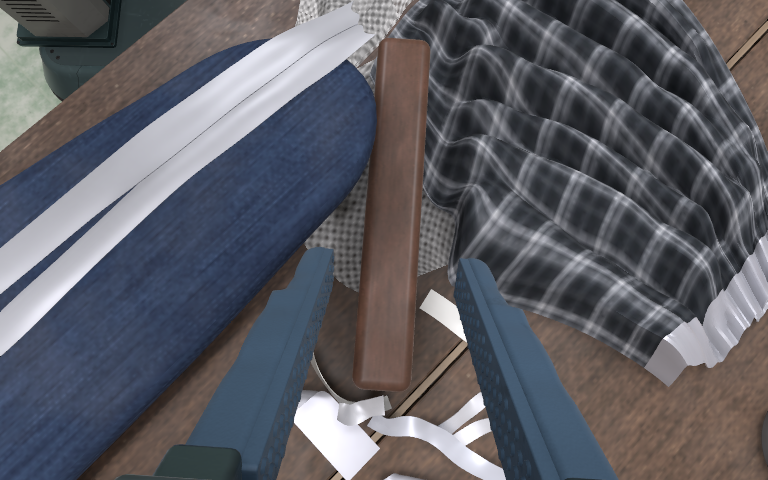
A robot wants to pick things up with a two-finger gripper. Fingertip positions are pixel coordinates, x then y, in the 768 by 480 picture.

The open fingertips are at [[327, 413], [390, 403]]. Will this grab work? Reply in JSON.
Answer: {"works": false, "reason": "slips"}

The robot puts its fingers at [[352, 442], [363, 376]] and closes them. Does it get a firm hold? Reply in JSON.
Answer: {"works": true}

